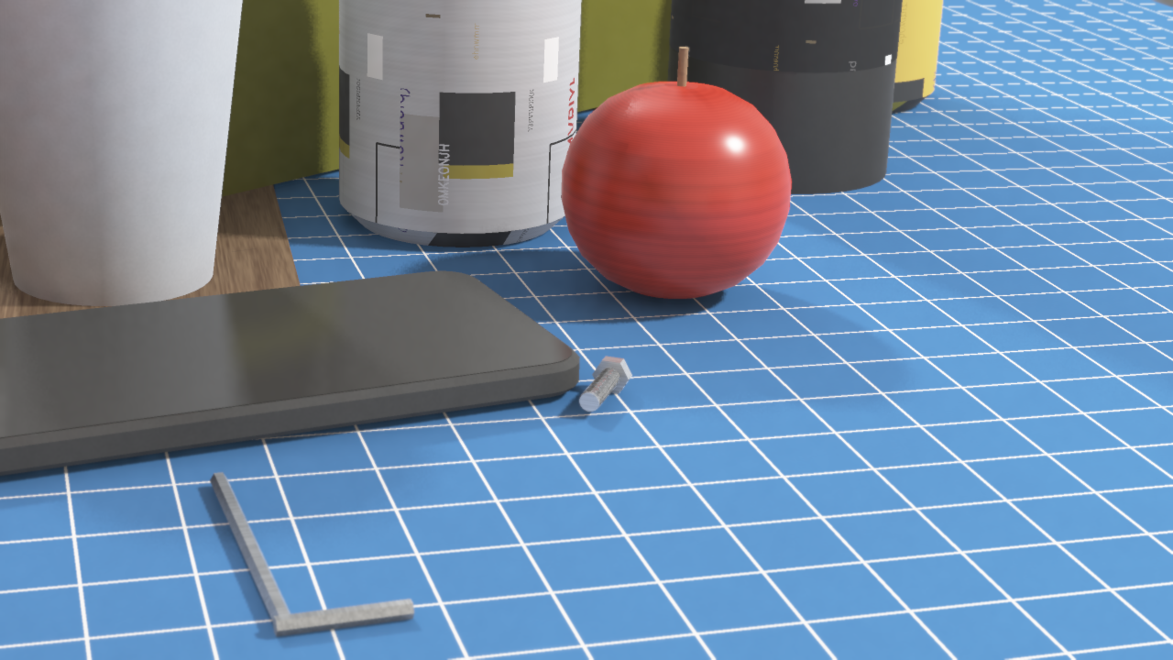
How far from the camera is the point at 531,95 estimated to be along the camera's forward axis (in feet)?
1.856

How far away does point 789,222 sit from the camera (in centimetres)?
61.7

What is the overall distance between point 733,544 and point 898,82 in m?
0.390

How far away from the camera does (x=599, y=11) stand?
73.5 centimetres

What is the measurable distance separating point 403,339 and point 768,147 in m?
0.114

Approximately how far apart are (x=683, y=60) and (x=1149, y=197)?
21.2 cm

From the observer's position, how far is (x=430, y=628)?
36.0 cm

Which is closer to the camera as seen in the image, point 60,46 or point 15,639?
point 15,639

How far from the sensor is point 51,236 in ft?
1.661

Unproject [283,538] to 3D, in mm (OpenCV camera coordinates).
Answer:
(-59, 41, 393)

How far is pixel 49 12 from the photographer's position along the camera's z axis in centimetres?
47.9

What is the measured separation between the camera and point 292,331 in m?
0.477

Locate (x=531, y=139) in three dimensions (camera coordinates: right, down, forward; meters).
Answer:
(-0.016, -0.054, 0.570)

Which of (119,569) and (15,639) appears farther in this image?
(119,569)

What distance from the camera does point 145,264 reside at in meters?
0.512

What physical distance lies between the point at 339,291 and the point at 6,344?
8.5 centimetres

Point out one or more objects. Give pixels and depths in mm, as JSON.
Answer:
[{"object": "bolt", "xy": [605, 382], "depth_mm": 464}]

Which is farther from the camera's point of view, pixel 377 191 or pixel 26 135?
pixel 377 191
